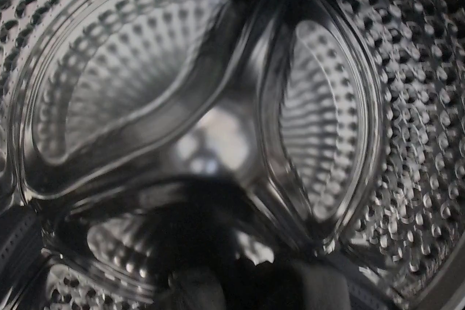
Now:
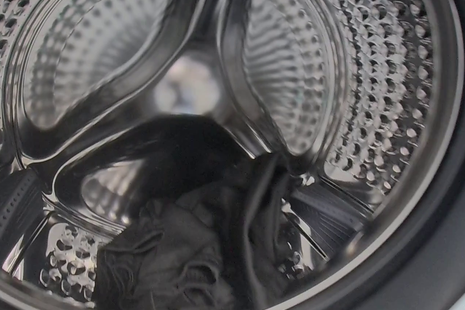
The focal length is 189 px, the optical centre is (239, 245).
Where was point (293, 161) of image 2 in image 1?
[317, 228]
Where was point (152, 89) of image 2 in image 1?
[178, 139]
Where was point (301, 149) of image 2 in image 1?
[325, 214]
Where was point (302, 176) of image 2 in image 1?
[323, 241]
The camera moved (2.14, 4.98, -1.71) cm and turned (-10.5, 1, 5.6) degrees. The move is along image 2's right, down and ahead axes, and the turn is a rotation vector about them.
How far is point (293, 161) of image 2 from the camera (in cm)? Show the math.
Match in image 1: (317, 228)
Lens distortion: too large to triangulate
Depth ≈ 31.4 cm
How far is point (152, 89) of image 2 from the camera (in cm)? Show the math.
Match in image 1: (178, 139)
Lens distortion: too large to triangulate
Depth ≈ 16.6 cm
